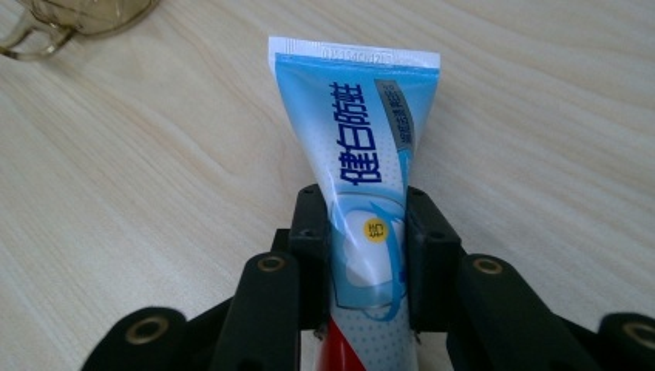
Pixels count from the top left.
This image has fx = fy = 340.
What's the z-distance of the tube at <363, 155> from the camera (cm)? 8.8 centimeters or so.
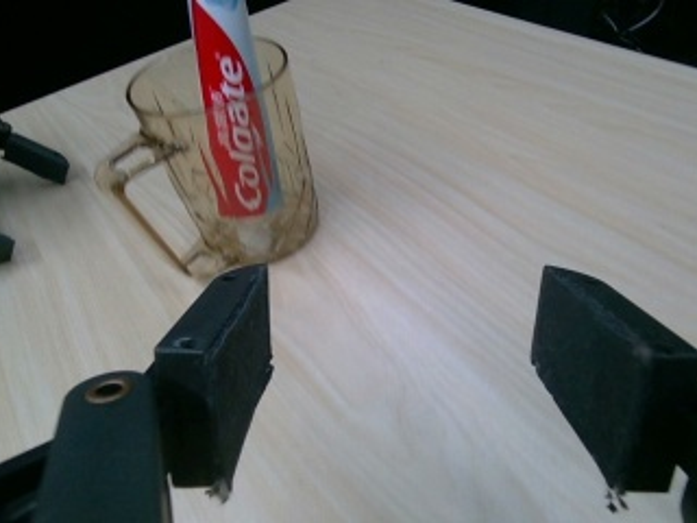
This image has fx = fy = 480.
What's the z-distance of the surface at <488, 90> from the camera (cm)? 37.2 centimeters or so.
